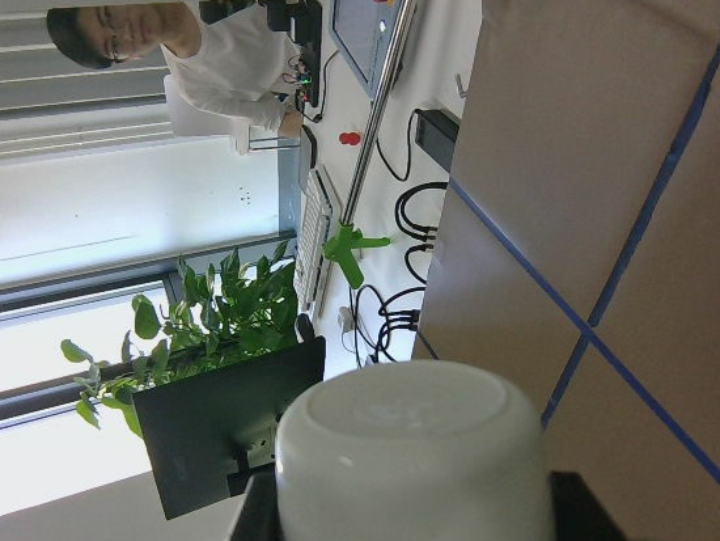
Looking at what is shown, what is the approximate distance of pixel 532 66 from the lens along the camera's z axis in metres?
0.503

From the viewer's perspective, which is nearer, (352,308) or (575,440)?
(575,440)

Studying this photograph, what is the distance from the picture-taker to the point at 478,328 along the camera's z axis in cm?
67.0

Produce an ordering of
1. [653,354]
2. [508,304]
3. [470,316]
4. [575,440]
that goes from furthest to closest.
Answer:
[470,316] > [508,304] > [575,440] > [653,354]

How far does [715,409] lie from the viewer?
40.4 centimetres

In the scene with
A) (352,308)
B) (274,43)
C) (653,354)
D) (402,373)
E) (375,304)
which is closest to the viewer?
(402,373)

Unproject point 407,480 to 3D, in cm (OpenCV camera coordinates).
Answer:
(0.9, 3.8, 10.9)

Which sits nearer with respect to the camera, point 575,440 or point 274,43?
point 575,440

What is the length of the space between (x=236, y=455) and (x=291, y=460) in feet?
3.539

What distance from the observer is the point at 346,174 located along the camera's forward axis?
113.8 centimetres

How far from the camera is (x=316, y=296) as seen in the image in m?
1.440

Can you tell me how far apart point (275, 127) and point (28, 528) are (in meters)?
1.897

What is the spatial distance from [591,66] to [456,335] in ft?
1.190

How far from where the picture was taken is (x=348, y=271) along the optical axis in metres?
1.028

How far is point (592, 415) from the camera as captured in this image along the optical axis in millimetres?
523

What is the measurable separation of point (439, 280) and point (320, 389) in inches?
23.60

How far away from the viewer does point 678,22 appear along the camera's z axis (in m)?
0.372

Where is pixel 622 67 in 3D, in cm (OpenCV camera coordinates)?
(18.1, -14.0, 41.9)

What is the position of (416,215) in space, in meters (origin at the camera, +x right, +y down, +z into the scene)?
(0.081, -0.078, 0.864)

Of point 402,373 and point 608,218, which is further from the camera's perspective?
point 608,218

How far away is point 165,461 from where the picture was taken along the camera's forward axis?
3.480ft

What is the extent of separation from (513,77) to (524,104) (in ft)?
0.085

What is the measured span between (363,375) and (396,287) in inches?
34.61
